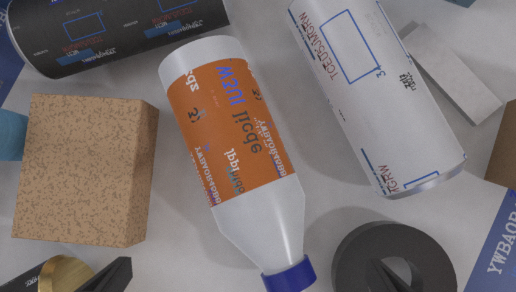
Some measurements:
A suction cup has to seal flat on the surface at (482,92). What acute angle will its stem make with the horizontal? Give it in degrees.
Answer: 90
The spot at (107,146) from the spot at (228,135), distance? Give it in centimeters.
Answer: 8.2
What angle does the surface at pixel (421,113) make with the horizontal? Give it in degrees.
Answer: 16
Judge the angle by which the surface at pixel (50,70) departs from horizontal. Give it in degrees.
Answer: 78
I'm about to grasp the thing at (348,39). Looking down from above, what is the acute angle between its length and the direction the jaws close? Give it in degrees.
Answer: 64
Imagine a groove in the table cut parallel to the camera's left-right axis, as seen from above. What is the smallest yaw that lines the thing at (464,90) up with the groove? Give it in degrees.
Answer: 51
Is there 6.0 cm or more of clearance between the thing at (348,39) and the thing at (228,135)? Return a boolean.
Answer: false
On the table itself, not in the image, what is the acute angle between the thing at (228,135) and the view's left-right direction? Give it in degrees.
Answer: 67
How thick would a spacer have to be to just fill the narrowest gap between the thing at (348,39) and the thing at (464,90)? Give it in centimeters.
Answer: 1.7
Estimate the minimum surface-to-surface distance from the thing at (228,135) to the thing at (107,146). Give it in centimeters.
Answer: 1.5
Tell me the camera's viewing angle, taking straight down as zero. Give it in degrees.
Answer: 7
